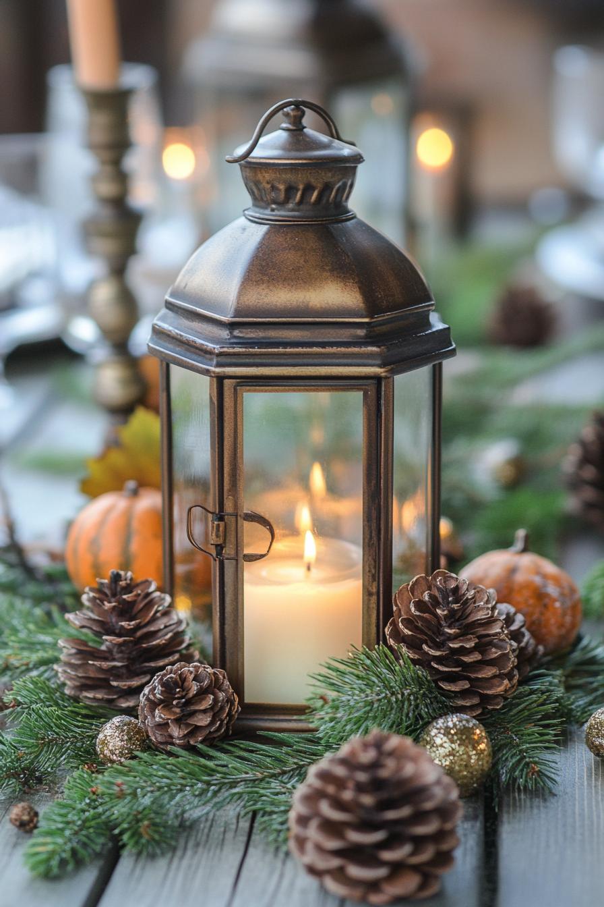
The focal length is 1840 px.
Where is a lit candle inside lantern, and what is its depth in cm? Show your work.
Pixel: (300, 614)
Opposite edges: (261, 701), (330, 540)
Apparent span = √((330 − 261)² + (701 − 540)²) = 175 px
True span ≈ 7.8 cm
Distance from the camera = focal length × true span / apparent span = 1840 × 7.8 / 175 = 82.0 cm
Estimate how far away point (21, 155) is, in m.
1.268
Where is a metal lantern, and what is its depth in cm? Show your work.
Pixel: (298, 422)
Opposite edges: (285, 725), (308, 104)
Apparent span = √((308 − 285)² + (725 − 104)²) = 621 px
True span ≈ 27.2 cm
Distance from the camera = focal length × true span / apparent span = 1840 × 27.2 / 621 = 80.6 cm
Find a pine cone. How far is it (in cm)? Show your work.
Pixel: (456, 640)
Opposite edges: (411, 580), (501, 704)
Apparent span = √((501 − 411)² + (704 − 580)²) = 153 px
True span ≈ 6.7 cm
Distance from the camera = focal length × true span / apparent span = 1840 × 6.7 / 153 = 80.6 cm
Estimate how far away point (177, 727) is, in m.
0.798
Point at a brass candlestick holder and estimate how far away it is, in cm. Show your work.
Pixel: (115, 251)
Opposite edges: (107, 91), (118, 420)
Apparent span = √((118 − 107)² + (420 − 91)²) = 329 px
True span ≈ 19.3 cm
Distance from the camera = focal length × true span / apparent span = 1840 × 19.3 / 329 = 107.9 cm
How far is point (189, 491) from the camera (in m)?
0.842
